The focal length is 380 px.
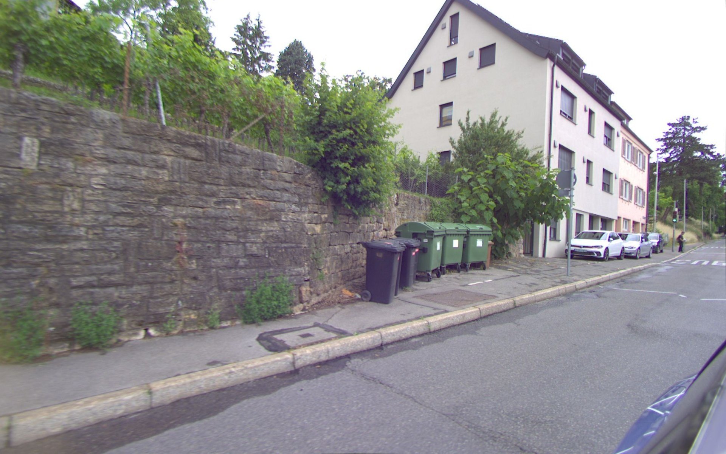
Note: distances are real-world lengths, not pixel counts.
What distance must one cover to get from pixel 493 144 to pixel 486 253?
4729mm

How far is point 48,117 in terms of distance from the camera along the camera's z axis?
164 inches

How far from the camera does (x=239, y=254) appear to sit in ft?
17.4

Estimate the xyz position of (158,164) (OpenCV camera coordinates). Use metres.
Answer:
(-2.56, -0.72, 4.81)

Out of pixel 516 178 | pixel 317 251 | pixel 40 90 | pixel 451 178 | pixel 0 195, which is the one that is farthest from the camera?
pixel 451 178

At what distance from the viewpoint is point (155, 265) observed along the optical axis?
181 inches

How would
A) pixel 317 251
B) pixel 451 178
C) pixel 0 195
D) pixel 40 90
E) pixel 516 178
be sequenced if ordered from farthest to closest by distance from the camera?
1. pixel 451 178
2. pixel 516 178
3. pixel 317 251
4. pixel 40 90
5. pixel 0 195

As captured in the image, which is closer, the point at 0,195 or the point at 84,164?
the point at 0,195

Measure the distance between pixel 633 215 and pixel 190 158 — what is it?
109 feet

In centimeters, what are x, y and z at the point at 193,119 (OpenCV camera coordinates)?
(-234, -140, 532)

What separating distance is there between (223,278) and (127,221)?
1348 mm

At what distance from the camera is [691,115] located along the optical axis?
211 ft

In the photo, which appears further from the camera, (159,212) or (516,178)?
(516,178)

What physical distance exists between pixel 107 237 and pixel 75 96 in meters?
1.63

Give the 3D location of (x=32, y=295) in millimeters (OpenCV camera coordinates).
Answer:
(-3294, 704, 3795)

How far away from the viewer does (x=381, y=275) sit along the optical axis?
6693mm

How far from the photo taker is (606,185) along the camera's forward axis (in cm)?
2420

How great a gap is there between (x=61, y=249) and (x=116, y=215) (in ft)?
2.09

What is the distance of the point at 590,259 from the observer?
17.1m

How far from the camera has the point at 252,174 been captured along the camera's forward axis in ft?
18.6

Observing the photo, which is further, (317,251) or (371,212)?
(371,212)

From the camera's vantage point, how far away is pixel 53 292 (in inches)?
153

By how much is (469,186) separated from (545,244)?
6.77m
